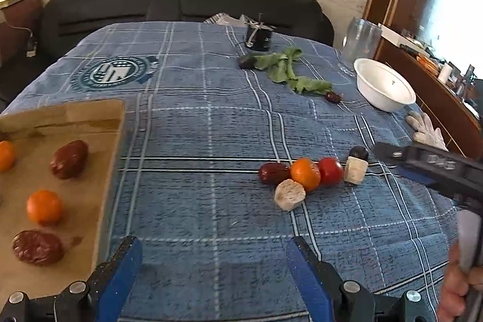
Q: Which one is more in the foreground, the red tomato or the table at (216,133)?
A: the red tomato
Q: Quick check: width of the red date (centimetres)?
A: 3.1 cm
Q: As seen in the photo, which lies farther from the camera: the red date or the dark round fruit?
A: the dark round fruit
